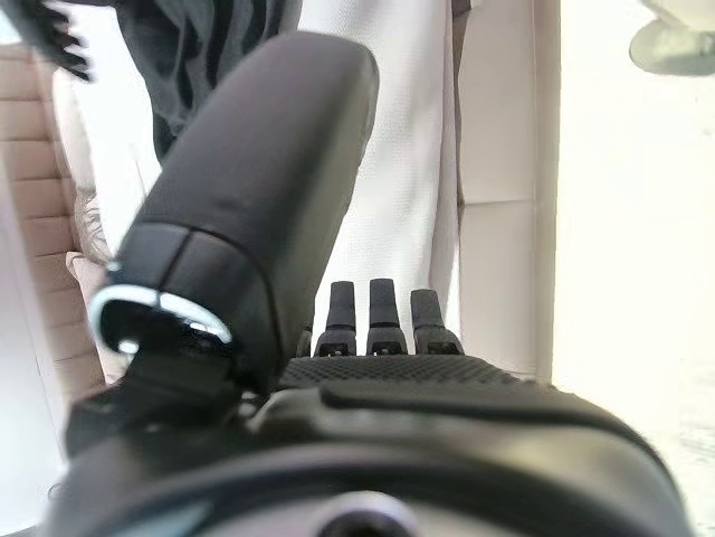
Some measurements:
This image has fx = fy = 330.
Q: Tell me the distance from the viewpoint to the surface at (416, 213). (Unit: centimetres)
A: Around 42.7 cm.
Q: Tell me the distance from the viewpoint to the surface at (484, 273). (Unit: centimetres)
A: Around 47.2 cm.
Q: Tell me the distance from the viewpoint to the surface at (544, 66). (Unit: centimetres)
A: Around 41.4 cm.
Q: Tell me the distance from the viewpoint to the surface at (72, 126). (Unit: centimetres)
A: Around 175.3 cm.
Q: Tell me the distance from the viewpoint to the surface at (82, 169). (Unit: centimetres)
A: Around 179.2 cm.
